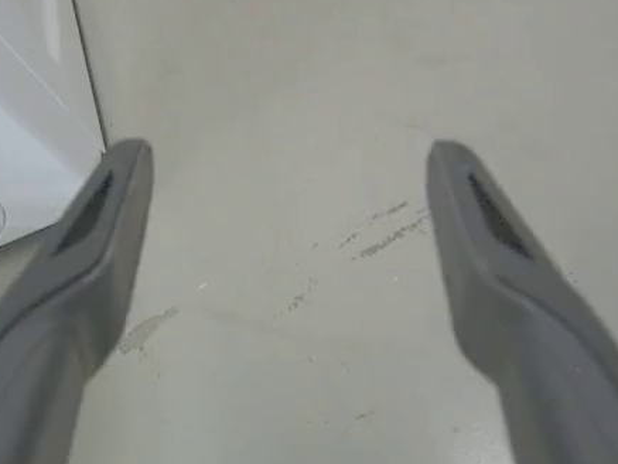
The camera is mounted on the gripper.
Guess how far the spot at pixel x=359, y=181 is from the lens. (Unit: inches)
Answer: Around 19.7 inches.
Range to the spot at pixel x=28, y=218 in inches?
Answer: Around 18.6 inches.
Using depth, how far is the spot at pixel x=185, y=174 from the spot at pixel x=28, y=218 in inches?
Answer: Around 4.7 inches.
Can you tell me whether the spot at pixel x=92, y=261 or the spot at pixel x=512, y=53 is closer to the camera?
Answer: The spot at pixel x=92, y=261.
